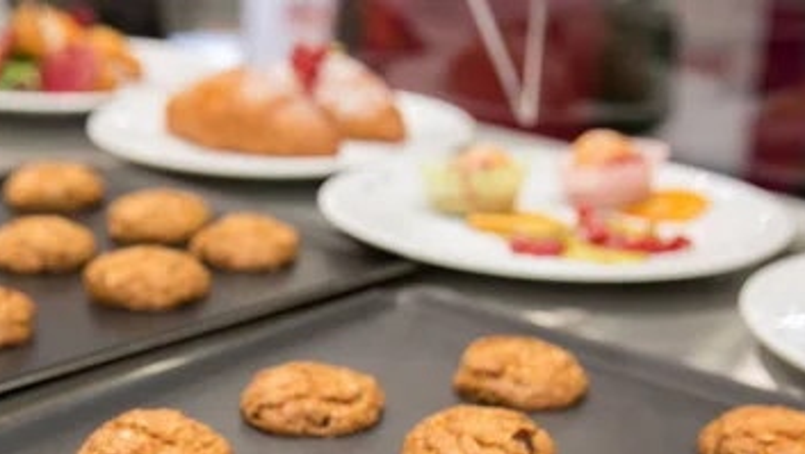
Longest side of the white plate seen at (473, 249) — how long (inches)?
Answer: 9.8 inches
What's the span of the plate of fruit seen at (559, 213) along its longest direction (inches)?
Answer: 10.1 inches
